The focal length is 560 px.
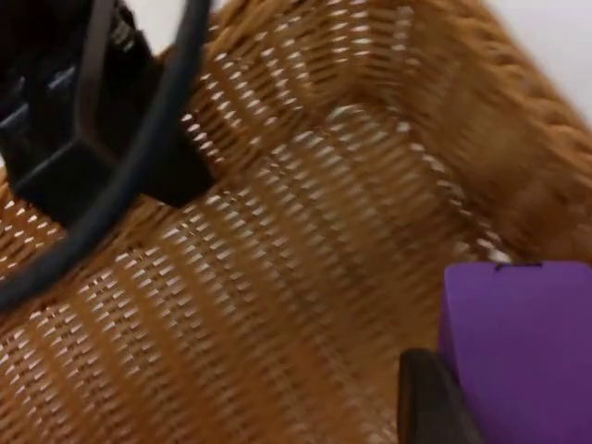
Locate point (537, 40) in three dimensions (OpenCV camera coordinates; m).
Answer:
(0.139, -0.113, 0.326)

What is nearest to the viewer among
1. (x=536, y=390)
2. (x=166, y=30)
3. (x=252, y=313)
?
(x=536, y=390)

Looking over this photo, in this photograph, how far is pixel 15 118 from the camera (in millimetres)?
165

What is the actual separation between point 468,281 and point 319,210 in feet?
0.69

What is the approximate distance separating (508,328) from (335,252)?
210mm

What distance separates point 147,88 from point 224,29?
0.06 meters

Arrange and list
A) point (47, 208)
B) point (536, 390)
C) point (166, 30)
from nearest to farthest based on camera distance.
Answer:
point (536, 390) < point (47, 208) < point (166, 30)

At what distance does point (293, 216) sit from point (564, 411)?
23.0cm

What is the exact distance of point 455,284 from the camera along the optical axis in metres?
0.12

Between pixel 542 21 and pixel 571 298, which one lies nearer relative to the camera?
pixel 571 298

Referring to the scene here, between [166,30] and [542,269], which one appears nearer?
[542,269]

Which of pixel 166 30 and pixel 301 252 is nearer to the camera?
pixel 301 252

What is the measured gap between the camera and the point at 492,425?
0.10 metres

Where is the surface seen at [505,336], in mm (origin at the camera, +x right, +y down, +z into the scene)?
(41, 19, 110)

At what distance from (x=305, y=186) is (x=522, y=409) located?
23.3 centimetres

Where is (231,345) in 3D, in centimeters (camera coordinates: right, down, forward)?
(-3.6, 6.1, 32.1)

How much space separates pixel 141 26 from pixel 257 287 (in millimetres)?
202

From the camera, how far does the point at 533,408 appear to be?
0.10 meters

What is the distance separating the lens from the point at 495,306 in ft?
0.37

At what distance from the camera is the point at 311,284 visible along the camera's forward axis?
12.56 inches

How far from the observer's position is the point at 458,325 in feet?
0.36

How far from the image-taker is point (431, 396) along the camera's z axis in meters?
0.10

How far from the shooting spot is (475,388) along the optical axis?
104 millimetres
